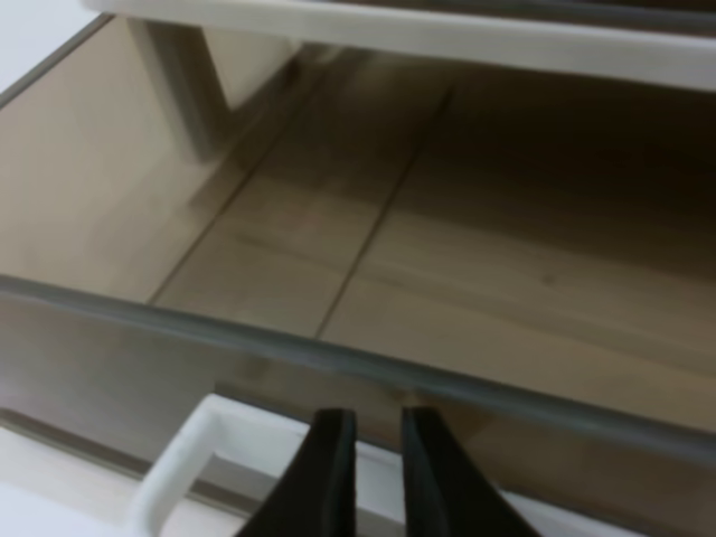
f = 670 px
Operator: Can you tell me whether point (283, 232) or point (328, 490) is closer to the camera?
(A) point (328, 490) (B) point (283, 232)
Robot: A
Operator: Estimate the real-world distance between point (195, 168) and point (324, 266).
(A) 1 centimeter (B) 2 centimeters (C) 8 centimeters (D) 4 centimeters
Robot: C
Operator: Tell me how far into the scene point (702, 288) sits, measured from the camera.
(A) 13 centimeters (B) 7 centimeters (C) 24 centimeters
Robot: C
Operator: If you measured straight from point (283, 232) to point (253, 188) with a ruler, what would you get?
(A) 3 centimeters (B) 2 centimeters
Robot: A
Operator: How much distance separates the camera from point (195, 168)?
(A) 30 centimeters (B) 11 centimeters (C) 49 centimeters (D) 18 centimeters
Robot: A
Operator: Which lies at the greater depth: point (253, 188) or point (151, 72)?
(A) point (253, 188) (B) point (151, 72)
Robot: A
